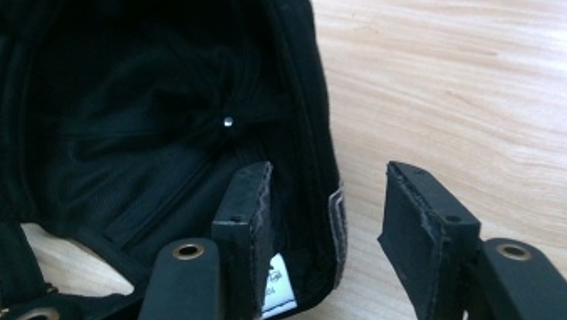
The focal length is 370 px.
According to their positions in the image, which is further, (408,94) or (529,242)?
(408,94)

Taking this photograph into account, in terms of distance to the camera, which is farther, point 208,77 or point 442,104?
point 442,104

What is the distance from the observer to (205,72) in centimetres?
21.9

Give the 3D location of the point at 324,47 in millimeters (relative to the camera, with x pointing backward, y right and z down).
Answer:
(-295, 34, -91)

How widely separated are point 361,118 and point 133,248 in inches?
6.18

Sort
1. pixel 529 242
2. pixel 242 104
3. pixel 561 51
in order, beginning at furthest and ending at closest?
pixel 561 51 > pixel 242 104 > pixel 529 242

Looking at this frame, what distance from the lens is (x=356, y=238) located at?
18.4cm

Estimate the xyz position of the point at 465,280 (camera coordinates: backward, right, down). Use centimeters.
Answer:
(-7.0, 3.6, 2.4)

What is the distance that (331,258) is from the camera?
0.10 metres

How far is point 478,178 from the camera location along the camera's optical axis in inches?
7.88

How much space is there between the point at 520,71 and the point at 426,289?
24.7 centimetres

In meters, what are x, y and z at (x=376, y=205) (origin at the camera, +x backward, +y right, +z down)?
(-0.196, 0.051, 0.025)

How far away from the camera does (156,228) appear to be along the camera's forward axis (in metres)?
0.19

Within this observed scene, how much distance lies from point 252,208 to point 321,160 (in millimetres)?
25

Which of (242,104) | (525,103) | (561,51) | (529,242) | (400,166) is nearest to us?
(400,166)

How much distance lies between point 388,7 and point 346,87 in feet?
0.39

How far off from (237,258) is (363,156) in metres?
0.16

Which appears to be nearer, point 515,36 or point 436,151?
point 436,151

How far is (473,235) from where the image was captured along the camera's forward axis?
68mm

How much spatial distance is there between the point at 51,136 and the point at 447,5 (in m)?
0.33

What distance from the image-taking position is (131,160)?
0.21 metres

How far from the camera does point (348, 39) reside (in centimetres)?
30.0

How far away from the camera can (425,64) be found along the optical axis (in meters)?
0.27
